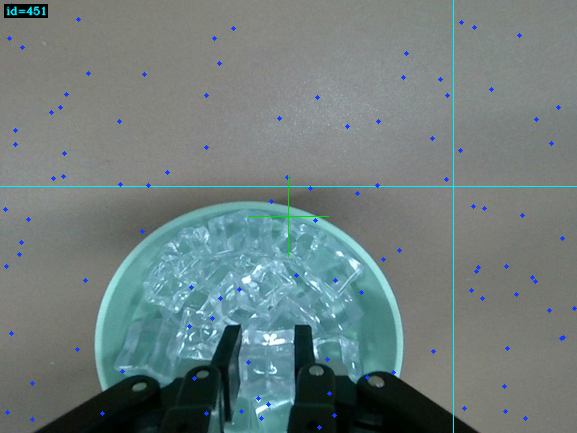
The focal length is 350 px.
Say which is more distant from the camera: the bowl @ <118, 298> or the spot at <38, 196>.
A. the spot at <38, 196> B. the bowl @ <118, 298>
A
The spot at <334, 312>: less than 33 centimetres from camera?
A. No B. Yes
B
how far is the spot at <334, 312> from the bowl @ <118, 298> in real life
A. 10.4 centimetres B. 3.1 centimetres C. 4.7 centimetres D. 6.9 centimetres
A
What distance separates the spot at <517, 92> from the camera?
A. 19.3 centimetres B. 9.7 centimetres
A
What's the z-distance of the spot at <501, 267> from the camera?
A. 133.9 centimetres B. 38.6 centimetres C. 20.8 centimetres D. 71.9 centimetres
C
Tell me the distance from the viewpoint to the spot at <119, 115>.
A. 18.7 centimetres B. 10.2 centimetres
A
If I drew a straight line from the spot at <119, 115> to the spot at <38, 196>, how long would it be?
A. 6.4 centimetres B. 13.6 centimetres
A
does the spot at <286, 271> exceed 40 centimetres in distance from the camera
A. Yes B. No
B
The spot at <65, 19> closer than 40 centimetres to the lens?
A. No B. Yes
B
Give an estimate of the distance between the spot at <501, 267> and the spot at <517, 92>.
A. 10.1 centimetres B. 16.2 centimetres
A
